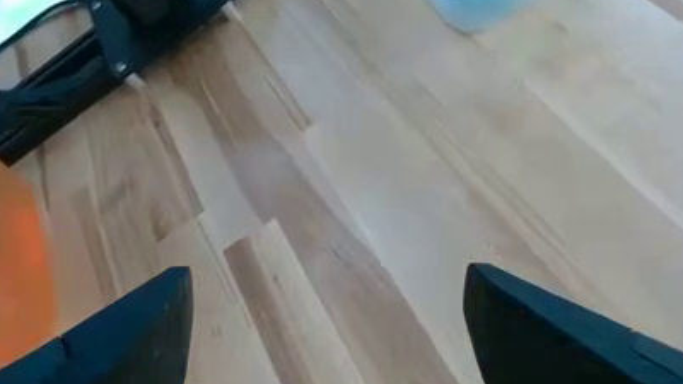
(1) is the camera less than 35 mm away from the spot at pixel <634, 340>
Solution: No
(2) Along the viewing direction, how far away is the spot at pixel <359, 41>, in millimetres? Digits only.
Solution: 423
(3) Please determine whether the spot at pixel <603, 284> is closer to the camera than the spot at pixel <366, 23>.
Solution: Yes
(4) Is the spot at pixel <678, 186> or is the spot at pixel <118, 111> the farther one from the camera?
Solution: spot at pixel <118, 111>
